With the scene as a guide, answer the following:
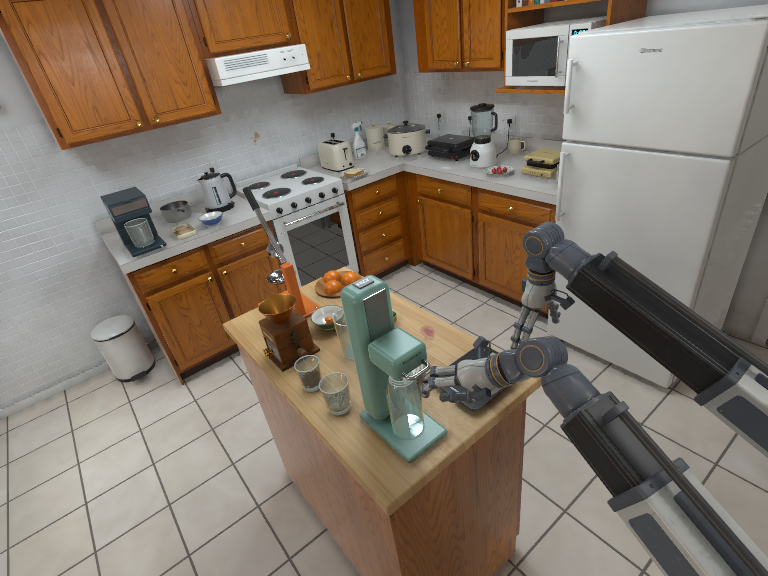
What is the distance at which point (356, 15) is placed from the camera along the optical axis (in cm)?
288.2

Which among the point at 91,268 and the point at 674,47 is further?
the point at 91,268

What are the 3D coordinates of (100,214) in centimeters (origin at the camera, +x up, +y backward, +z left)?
(44.7, -265.2, 172.5)

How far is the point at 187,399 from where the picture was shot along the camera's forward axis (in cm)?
261.6

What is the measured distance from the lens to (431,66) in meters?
2.956

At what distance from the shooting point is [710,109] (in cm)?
156.1

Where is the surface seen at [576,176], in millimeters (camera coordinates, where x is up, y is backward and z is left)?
(529, -2069, -914)

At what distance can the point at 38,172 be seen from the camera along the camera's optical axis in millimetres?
2405

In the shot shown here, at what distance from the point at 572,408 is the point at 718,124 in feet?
4.930

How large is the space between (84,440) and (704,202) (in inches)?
127.54

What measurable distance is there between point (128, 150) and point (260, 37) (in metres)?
1.040

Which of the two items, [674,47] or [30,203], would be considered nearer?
[674,47]

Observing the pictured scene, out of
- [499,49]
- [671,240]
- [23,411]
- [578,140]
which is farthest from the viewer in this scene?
[23,411]

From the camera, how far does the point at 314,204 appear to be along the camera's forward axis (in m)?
2.887

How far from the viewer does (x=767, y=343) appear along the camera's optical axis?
7.839 feet

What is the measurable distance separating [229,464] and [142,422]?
0.708m

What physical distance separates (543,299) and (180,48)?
238.6 centimetres

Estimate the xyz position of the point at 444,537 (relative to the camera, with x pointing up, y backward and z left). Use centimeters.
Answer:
(-70.2, -122.6, -17.0)

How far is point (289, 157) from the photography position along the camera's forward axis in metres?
3.279

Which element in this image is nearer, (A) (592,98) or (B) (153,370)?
(A) (592,98)

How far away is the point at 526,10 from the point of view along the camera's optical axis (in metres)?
2.298

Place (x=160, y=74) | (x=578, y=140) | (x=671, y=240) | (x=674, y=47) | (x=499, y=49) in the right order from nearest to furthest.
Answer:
1. (x=674, y=47)
2. (x=671, y=240)
3. (x=578, y=140)
4. (x=160, y=74)
5. (x=499, y=49)

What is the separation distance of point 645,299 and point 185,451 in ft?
7.460
